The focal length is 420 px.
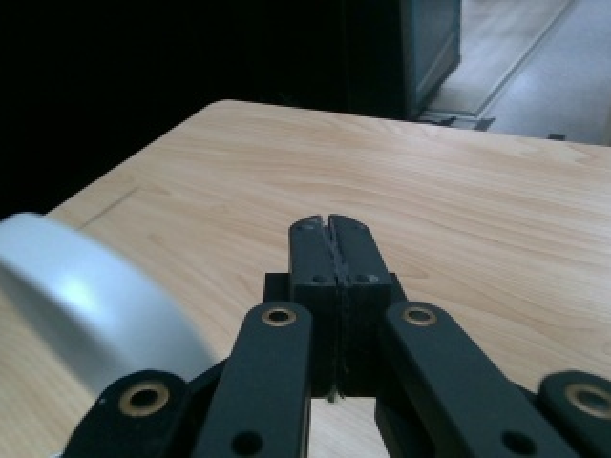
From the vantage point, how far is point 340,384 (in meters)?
0.08

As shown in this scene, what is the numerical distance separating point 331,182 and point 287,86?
125.5 centimetres

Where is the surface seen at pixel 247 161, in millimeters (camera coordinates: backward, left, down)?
(-444, 63, -73)

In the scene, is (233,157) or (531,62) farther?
(531,62)

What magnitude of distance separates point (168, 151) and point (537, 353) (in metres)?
0.43

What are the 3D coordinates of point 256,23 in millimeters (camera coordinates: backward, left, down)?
(-1302, 155, -649)

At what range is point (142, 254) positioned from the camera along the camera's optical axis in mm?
361

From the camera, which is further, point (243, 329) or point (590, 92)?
point (590, 92)

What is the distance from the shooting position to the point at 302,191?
0.38 meters

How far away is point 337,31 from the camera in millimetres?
1412

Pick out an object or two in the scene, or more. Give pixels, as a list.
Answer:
- lid [86,298]

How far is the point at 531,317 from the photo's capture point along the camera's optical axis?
238mm

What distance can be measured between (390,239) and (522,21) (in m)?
2.78

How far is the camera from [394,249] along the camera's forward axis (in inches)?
11.84

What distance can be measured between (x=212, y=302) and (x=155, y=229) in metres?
0.12

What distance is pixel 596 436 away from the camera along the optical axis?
0.164 feet

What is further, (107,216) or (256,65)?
(256,65)

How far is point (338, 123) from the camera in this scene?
0.46m
